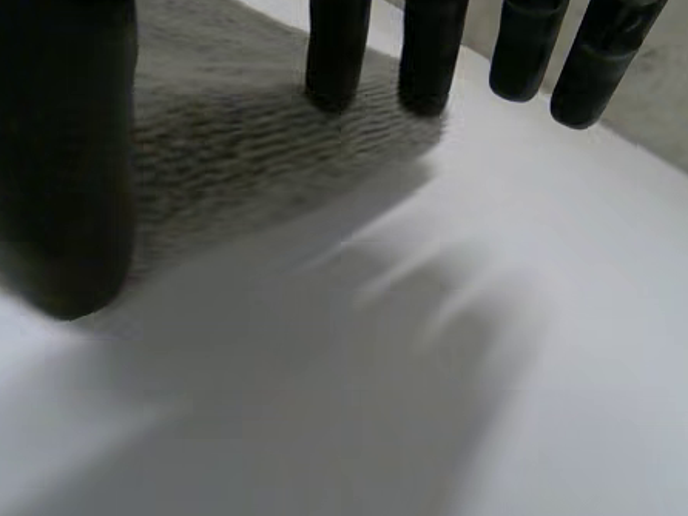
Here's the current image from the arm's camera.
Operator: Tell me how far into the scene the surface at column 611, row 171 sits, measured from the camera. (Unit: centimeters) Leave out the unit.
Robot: 52.0
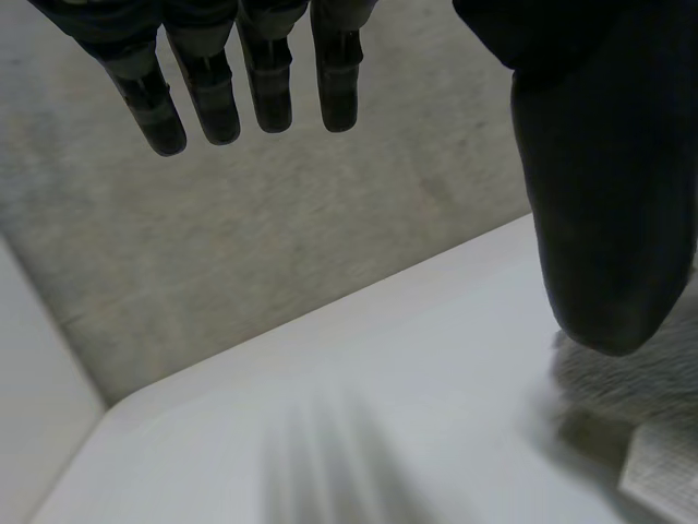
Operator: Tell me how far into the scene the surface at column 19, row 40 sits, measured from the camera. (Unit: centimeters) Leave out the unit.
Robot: 54.7
